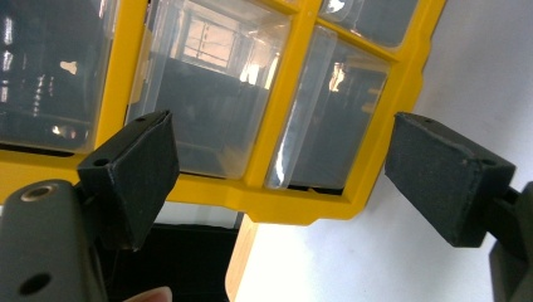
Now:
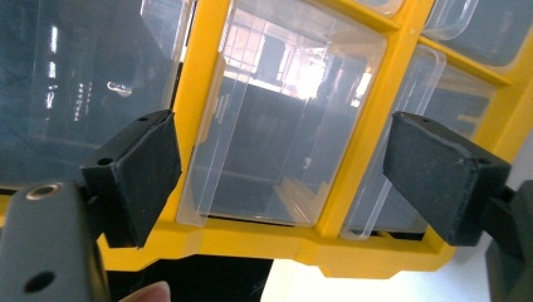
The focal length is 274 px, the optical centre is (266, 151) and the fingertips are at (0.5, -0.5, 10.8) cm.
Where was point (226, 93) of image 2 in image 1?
[151, 58]
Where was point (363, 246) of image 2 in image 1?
[283, 194]
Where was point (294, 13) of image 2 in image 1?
[220, 0]
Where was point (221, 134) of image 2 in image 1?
[149, 91]
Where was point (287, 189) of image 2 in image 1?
[227, 154]
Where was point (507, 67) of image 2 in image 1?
[397, 47]
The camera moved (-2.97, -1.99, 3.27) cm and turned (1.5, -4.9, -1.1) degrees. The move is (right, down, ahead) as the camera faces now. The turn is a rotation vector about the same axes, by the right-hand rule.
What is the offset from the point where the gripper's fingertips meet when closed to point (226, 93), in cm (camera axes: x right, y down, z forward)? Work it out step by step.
Match in image 1: (151, 58)
Lens distortion: small
Without the rotation = (151, 58) rotated by (-1.5, 4.9, 1.1) degrees = (180, 67)
Shift in x = 180 - 226 = -46 px
Pixels from centre = 180 - 266 = -86 px
Depth = (focal length * move right - pixels from centre * move ahead) / shift = (274 * (-2.97) - (-86) * 3.27) / (-46) = (-813.78 - (-281.22)) / (-46) = -532.56 / (-46) = 11.6 cm
Right of the camera = (x - centre x) * depth / focal length = (226 - 266) * 11.6 / 274 = -1.7 cm
Down from the camera = (y - centre y) * depth / focal length = (93 - 151) * 11.6 / 274 = -2.5 cm
Offset = (right, down, depth) - fingertips = (-1.7, -2.5, 11.6) - (0.5, -0.5, 10.8) = (-2.2, -2.0, 0.8) cm
Would the fingertips close on that exact spot? maybe
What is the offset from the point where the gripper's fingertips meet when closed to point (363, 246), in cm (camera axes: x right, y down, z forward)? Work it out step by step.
Match in image 1: (283, 194)
Lens distortion: small
Without the rotation = (283, 194) rotated by (-1.5, 4.9, 1.1) degrees = (306, 202)
Shift in x = 306 - 363 = -57 px
Pixels from centre = 306 - 266 = 40 px
Depth = (focal length * move right - pixels from centre * move ahead) / shift = (274 * (-2.97) - 40 * 3.27) / (-57) = (-813.78 - 130.8) / (-57) = -944.58 / (-57) = 16.6 cm
Right of the camera = (x - centre x) * depth / focal length = (363 - 266) * 16.6 / 274 = 5.9 cm
Down from the camera = (y - centre y) * depth / focal length = (246 - 151) * 16.6 / 274 = 5.8 cm
Offset = (right, down, depth) - fingertips = (5.9, 5.8, 16.6) - (0.5, -0.5, 10.8) = (5.4, 6.3, 5.8) cm
Would the fingertips close on that exact spot? no
